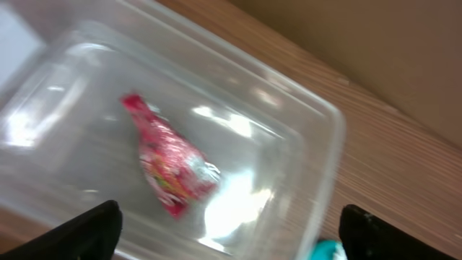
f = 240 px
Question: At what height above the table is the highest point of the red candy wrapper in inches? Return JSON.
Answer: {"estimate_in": 1.2}

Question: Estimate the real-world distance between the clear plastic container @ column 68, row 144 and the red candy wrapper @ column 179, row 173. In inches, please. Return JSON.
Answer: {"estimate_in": 4.9}

